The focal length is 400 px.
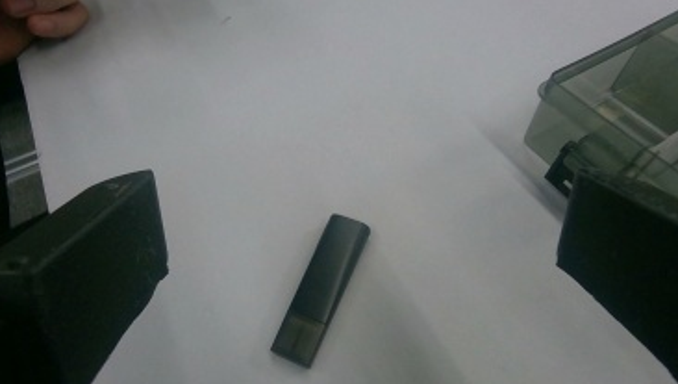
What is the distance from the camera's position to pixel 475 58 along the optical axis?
0.238 m

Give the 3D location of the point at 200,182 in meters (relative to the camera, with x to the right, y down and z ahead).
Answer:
(-0.068, -0.005, 0.198)

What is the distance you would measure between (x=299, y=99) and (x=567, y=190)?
0.142 metres

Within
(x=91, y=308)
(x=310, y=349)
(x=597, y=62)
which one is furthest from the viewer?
(x=597, y=62)

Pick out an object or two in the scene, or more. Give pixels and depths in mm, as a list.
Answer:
- small dark USB stick [323, 290]: 158 mm

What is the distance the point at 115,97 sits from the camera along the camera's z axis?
23.7 centimetres

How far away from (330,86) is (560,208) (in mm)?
134

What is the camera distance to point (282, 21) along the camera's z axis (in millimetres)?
270

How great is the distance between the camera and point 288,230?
0.181 m

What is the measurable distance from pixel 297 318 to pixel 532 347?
0.087 meters

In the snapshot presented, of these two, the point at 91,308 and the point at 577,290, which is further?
the point at 577,290

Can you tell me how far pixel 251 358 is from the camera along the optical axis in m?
0.151

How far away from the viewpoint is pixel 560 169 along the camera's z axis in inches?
6.98

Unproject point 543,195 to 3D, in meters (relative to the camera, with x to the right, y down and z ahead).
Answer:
(0.093, 0.002, 0.184)

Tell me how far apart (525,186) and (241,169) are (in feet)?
0.446

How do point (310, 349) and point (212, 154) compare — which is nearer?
point (310, 349)

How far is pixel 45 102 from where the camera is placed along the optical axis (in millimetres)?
238

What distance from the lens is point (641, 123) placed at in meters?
0.204
